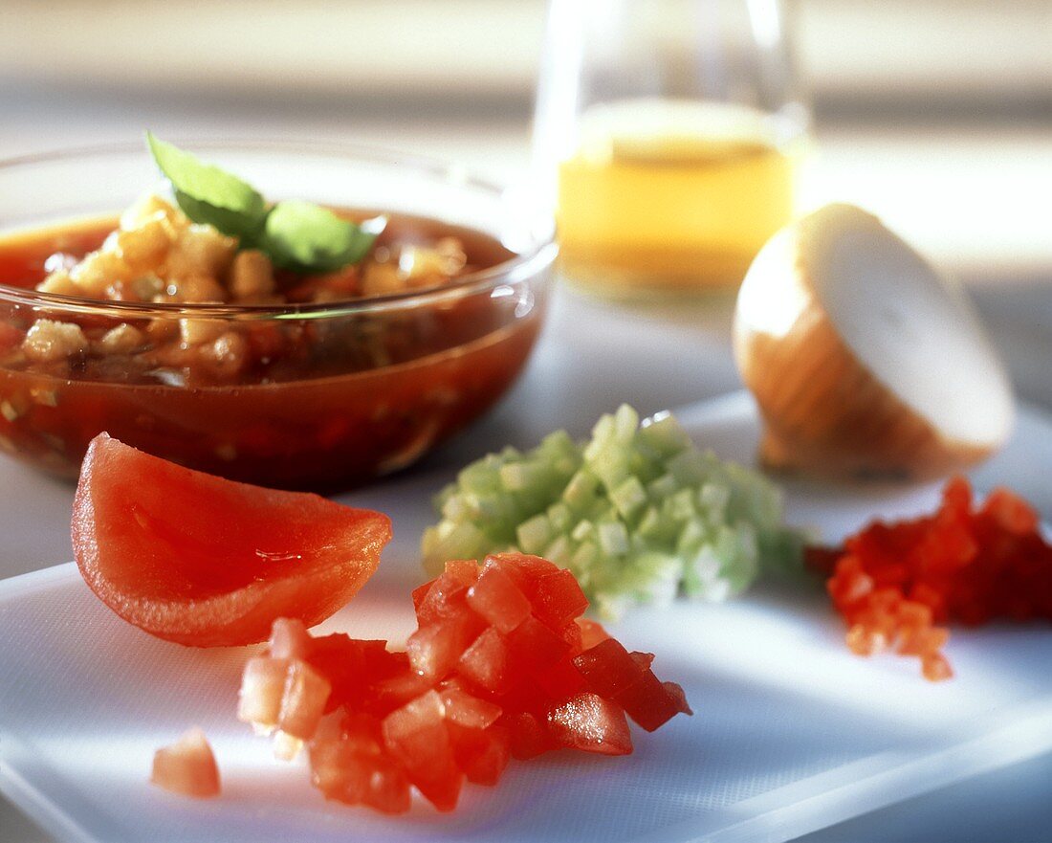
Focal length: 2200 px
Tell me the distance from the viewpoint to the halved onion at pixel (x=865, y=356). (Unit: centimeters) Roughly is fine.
55 cm.
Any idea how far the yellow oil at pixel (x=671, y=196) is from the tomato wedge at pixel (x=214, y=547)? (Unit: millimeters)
235 mm.
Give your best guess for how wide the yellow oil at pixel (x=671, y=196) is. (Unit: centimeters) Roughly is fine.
8 cm.
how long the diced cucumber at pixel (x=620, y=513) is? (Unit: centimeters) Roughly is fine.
9 cm.
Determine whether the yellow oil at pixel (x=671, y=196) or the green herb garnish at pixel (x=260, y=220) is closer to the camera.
The green herb garnish.
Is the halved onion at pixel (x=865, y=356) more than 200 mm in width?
No.
